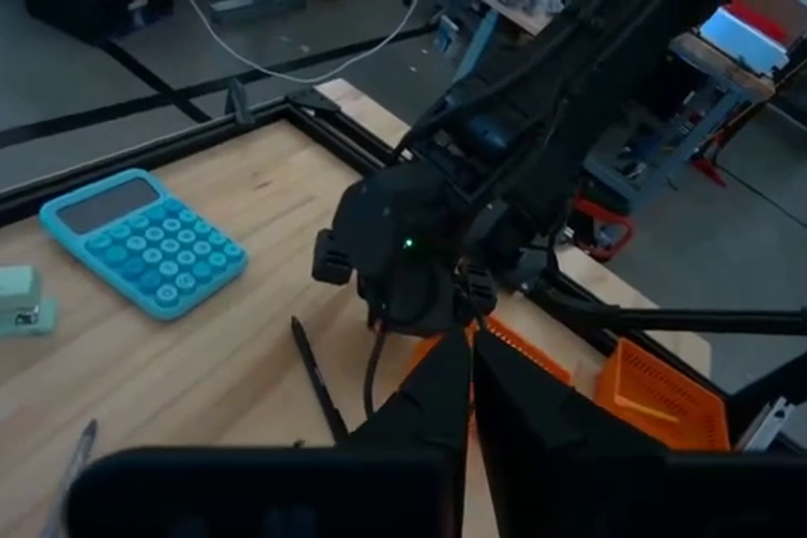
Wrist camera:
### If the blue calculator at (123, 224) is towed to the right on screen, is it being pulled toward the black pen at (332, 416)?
yes

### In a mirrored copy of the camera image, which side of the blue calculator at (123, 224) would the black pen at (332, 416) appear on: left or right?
left

